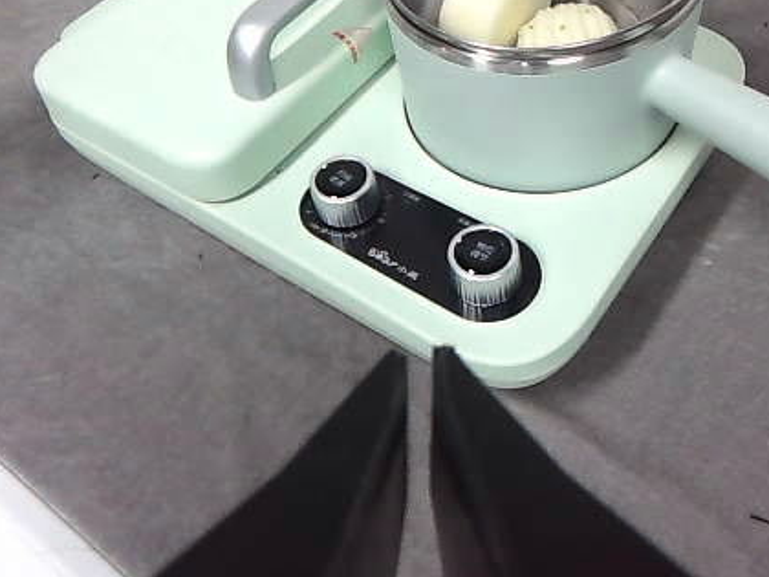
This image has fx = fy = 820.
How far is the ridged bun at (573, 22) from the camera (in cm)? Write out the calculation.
Real span: about 4.5 cm
Opposite edges: (518, 32), (611, 17)
Apparent span = sqrt((611 - 518)^2 + (32 - 17)^2) = 94 px
Distance = focal length * real span / apparent span = 820 * 4.5 / 94 = 39.3 cm
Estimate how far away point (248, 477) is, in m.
0.39
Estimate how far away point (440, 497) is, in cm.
11.4
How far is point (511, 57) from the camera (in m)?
0.36
